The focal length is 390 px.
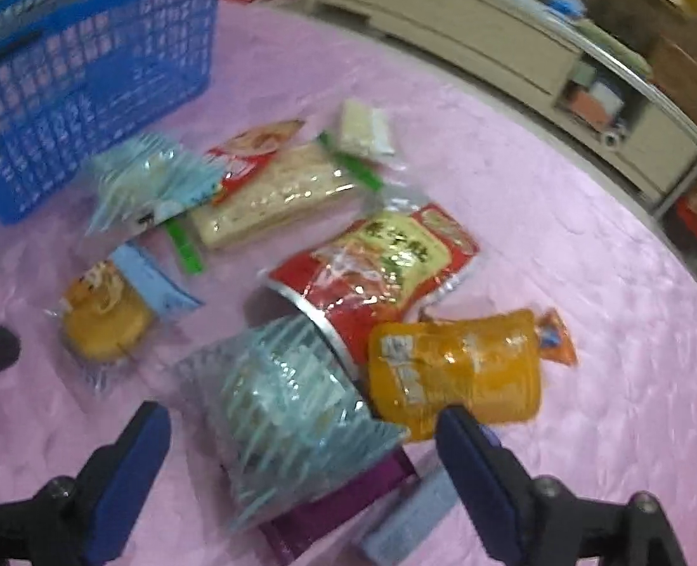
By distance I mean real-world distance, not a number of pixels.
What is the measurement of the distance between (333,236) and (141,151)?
0.405 ft

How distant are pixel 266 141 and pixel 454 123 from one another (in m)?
0.186

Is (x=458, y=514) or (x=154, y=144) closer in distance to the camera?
(x=458, y=514)

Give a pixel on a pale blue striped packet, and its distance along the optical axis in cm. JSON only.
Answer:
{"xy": [295, 417], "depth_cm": 13.4}

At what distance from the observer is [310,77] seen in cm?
32.9

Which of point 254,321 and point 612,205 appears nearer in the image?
point 254,321

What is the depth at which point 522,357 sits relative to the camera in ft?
0.605

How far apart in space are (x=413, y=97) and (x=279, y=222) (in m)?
0.211

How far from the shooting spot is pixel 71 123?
19.0 cm

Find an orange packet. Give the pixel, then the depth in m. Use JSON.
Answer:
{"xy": [460, 366], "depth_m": 0.180}

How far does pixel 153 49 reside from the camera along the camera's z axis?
0.209 m

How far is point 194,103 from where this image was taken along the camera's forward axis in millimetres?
280

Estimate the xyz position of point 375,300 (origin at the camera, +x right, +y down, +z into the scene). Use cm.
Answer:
(1.4, 0.8, 19.4)

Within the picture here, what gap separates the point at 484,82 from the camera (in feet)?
4.362

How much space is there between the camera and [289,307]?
0.655ft

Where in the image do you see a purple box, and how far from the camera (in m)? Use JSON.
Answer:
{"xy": [339, 506], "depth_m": 0.149}

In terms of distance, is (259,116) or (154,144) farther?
(259,116)

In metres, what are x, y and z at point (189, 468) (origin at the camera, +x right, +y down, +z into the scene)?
(-0.069, 0.082, 0.147)

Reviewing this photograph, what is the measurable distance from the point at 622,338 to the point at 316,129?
0.284 metres

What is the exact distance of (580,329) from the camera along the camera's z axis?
23.4 centimetres
